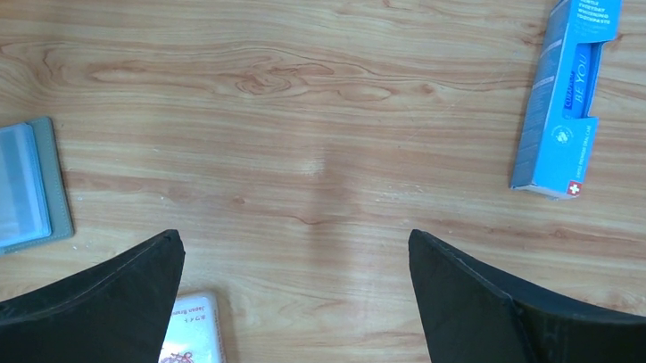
With x increasing rightward, is the step dx from the image centre to the blue box at column 558, row 137 positive?
Answer:
yes
With x growing to the right, is centre_x minus the blue box at column 558, row 137's x greater than zero?
Answer:
no
